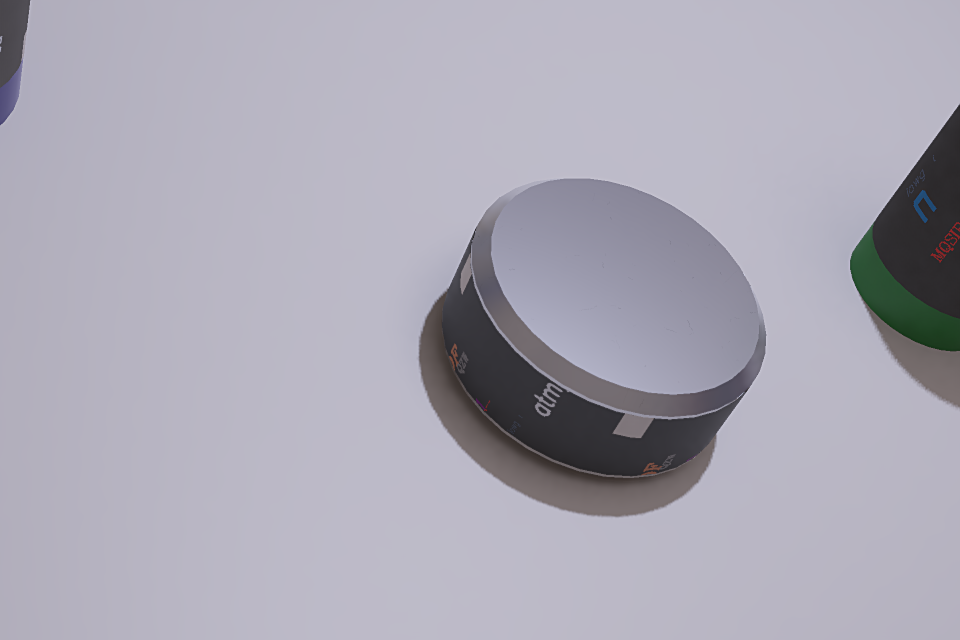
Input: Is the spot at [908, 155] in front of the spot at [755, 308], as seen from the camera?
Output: nope
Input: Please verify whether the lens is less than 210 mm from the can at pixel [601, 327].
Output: nope
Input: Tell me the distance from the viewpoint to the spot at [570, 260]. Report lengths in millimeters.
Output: Around 377 mm.
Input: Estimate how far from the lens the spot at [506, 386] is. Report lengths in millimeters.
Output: Maybe 363 mm.
